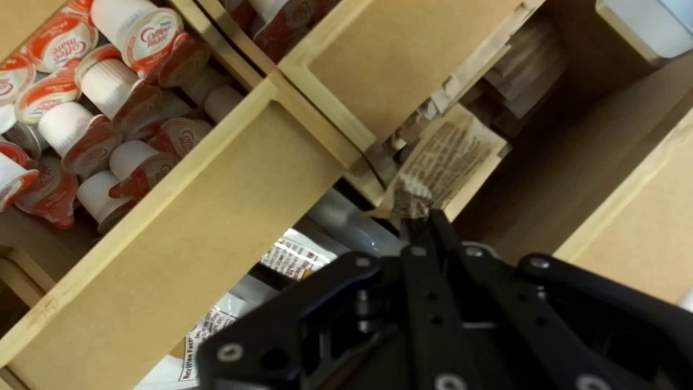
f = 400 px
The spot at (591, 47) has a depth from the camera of 239 mm.
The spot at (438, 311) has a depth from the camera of 92 mm.
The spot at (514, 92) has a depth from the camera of 240 mm.
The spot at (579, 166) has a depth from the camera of 203 mm.
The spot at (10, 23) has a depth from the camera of 160 mm.
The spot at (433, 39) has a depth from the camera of 159 mm.
